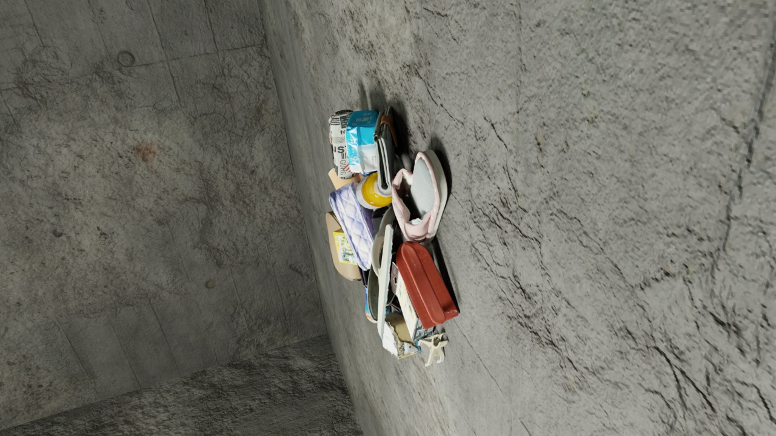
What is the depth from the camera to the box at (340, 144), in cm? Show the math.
Opposite edges: (340, 110), (343, 179)
Physical size across the line of sight ≈ 14.5 cm
Apparent size = √((343 − 340)² + (179 − 110)²) = 69 px
Focal length ≈ 560 px
Distance from the camera = focal length × physical size ÷ apparent size = 560 × 14.5 ÷ 69 = 117.7 cm
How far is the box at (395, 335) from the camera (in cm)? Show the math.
Opposite edges: (386, 315), (408, 356)
Physical size across the line of sight ≈ 11.1 cm
Apparent size = √((408 − 386)² + (356 − 315)²) = 47 px
Distance from the camera = focal length × physical size ÷ apparent size = 560 × 11.1 ÷ 47 = 132.3 cm
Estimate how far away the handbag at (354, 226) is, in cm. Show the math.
Opposite edges: (333, 190), (369, 269)
Physical size across the line of sight ≈ 19.1 cm
Apparent size = √((369 − 333)² + (269 − 190)²) = 87 px
Distance from the camera = focal length × physical size ÷ apparent size = 560 × 19.1 ÷ 87 = 122.9 cm
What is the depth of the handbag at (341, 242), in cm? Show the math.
Opposite edges: (326, 213), (354, 280)
Physical size across the line of sight ≈ 20.6 cm
Apparent size = √((354 − 326)² + (280 − 213)²) = 73 px
Distance from the camera = focal length × physical size ÷ apparent size = 560 × 20.6 ÷ 73 = 158.0 cm
